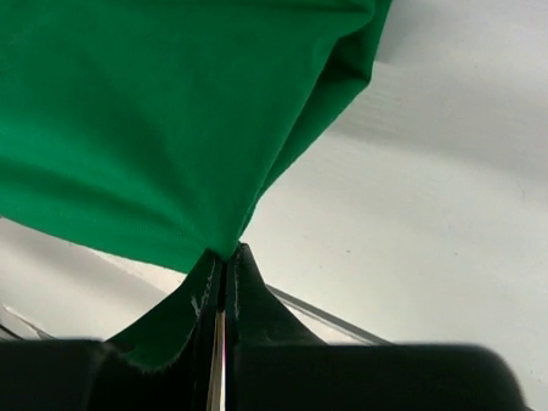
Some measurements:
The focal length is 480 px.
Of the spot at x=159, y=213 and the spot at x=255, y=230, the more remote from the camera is the spot at x=255, y=230.
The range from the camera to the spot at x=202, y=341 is 80 mm.
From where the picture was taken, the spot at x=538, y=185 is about 225 mm away.
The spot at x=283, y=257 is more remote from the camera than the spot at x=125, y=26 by 158 mm.
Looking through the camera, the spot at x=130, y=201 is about 163 mm away.
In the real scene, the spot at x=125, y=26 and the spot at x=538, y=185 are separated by 197 mm, point to point.
